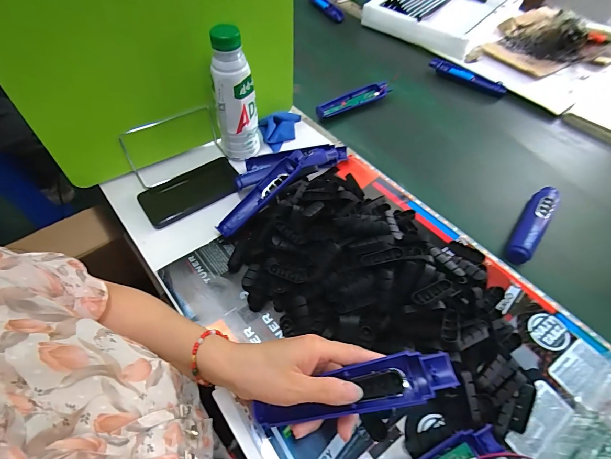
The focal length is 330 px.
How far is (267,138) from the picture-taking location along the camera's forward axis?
0.588 metres

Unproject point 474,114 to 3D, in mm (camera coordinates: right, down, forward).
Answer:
(349, -239, 704)

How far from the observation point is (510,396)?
1.170 feet

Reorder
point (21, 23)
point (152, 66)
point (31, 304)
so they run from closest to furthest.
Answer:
point (31, 304) → point (21, 23) → point (152, 66)

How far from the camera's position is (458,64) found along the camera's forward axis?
2.590 ft

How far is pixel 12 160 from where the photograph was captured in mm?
939

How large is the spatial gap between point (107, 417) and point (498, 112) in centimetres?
82.6

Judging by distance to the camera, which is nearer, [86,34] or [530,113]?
[86,34]

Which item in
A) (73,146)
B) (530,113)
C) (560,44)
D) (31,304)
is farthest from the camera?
(560,44)

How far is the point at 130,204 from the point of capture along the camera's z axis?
50.1 cm

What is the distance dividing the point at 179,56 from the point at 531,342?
55.9 cm

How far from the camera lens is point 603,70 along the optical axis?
80.3 centimetres

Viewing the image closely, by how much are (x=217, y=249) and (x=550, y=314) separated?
0.439 m

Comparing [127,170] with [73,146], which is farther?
[127,170]

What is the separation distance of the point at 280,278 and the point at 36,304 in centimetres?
23.7

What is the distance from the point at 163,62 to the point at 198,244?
0.241 m

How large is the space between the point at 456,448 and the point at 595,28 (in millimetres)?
1054

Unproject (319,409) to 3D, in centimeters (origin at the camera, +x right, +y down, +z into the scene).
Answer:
(1.1, 15.7, 28.9)

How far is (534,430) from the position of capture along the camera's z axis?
0.347m

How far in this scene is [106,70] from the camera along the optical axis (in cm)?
36.9

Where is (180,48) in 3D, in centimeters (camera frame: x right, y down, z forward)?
(-15.7, -22.5, 40.5)

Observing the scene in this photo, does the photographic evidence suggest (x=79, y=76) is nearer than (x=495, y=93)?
Yes

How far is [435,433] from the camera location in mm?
340
